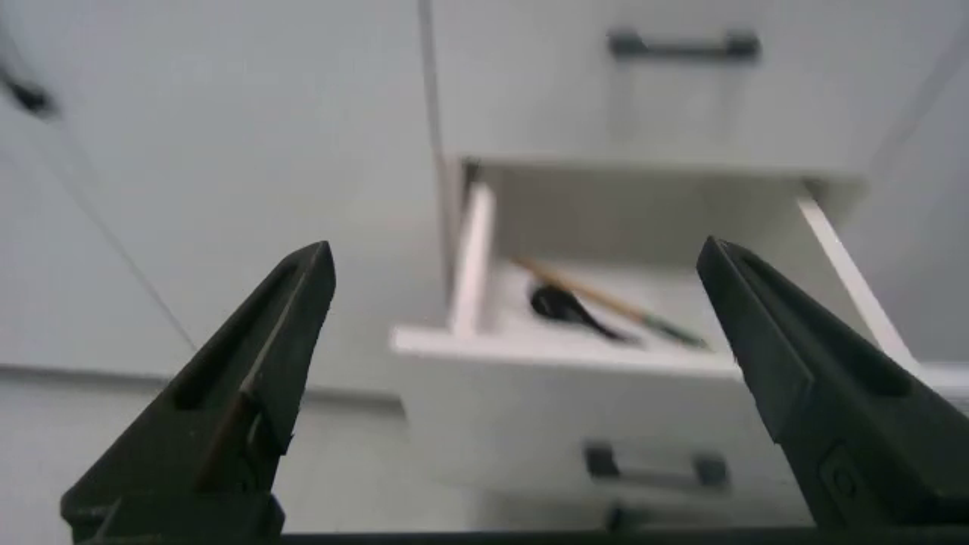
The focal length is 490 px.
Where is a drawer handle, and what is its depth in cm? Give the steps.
Position in the image: (630, 47)
Edges: (607, 45), (760, 47)
Size in pixels = √((760 - 607)² + (47 - 45)²) = 153 px
Physical size ≈ 13.0 cm
Distance = focal length × physical size / size in pixels = 490 × 13.0 / 153 = 41.6 cm
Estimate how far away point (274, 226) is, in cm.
57.0
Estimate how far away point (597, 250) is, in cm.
61.8
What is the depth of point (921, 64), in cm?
43.3
